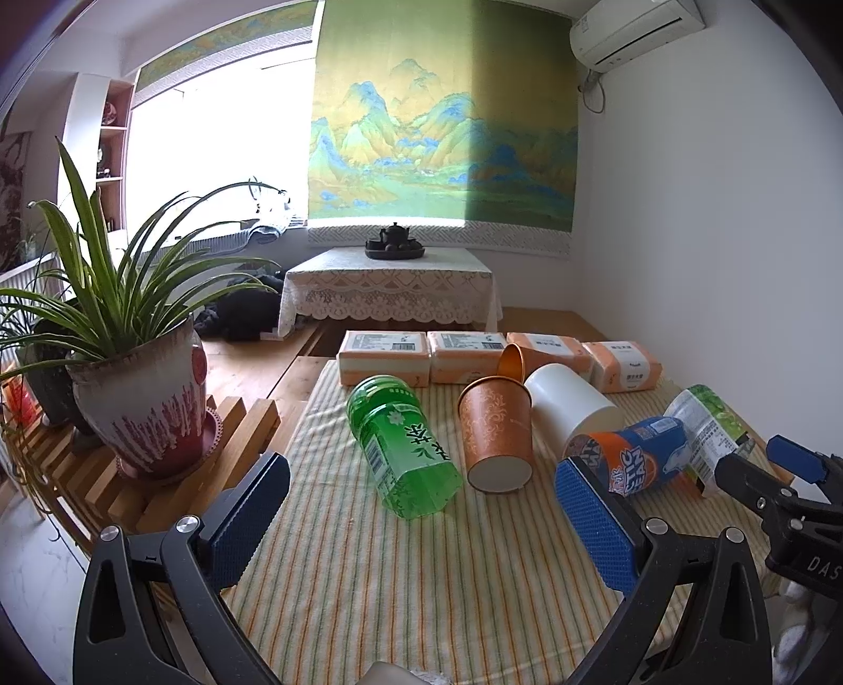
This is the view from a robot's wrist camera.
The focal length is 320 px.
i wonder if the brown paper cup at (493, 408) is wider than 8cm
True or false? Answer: False.
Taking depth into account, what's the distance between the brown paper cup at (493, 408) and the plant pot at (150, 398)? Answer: 29cm.
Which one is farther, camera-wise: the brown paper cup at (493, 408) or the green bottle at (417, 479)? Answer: The brown paper cup.
